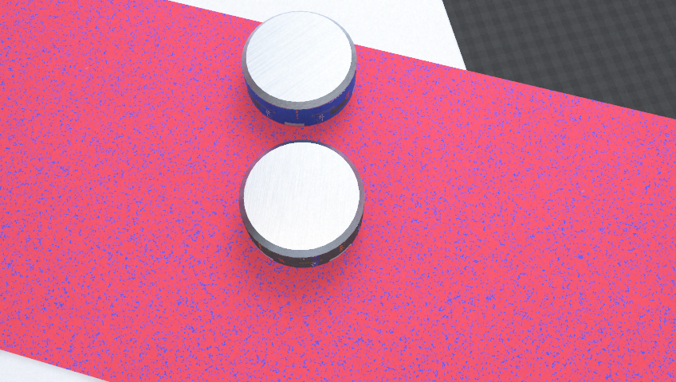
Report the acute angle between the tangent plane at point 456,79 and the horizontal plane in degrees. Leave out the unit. 0
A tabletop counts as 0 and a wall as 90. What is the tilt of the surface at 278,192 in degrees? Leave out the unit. 0
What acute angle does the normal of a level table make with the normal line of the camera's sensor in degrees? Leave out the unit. 21
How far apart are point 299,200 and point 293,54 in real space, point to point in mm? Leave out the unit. 114
